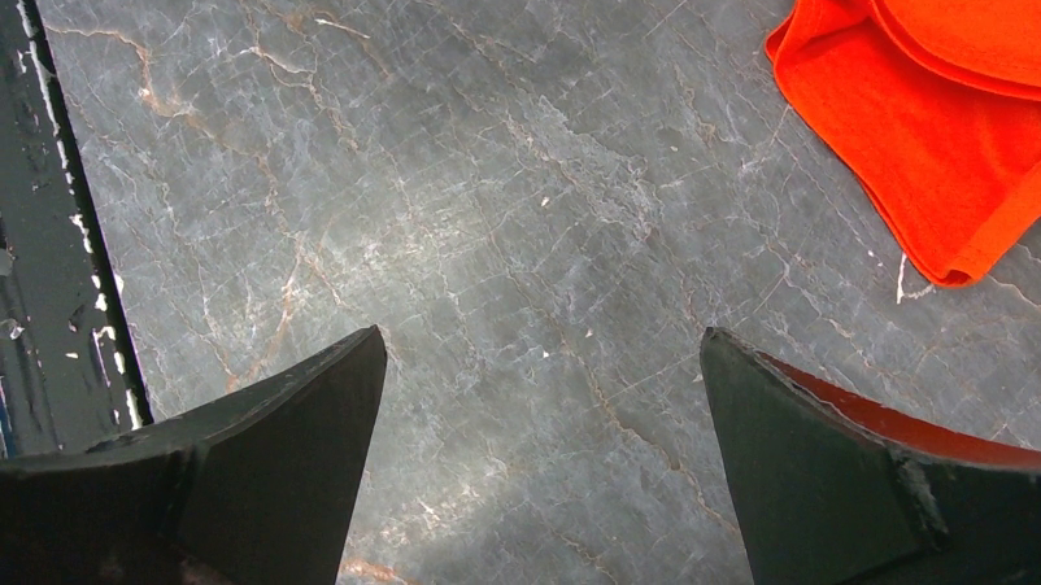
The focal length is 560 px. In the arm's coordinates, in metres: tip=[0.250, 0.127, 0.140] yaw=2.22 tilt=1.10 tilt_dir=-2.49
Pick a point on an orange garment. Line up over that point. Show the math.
Orange garment: at (933, 56)
Spot straight below the gripper: (543, 365)
Gap right in the picture ~ 0.190 m
Gap up in the picture ~ 0.148 m
Picture right, in the arm's axes = (cos(yaw), sin(yaw)) = (cos(2.22), sin(2.22)) = (-0.605, 0.797)
Picture up, in the arm's axes = (-sin(yaw), cos(yaw)) = (-0.797, -0.605)
Move = gap right * picture right + gap up * picture up = 0.190 * (-0.605, 0.797) + 0.148 * (-0.797, -0.605) = (-0.233, 0.062) m
Goal = tip + move = (0.250, 0.127) + (-0.233, 0.062) = (0.017, 0.189) m
Distance to move = sqrt((-0.233)**2 + 0.062**2) = 0.241 m
Lined up to begin with (within 0.02 m)? 0.241 >= 0.02, so no
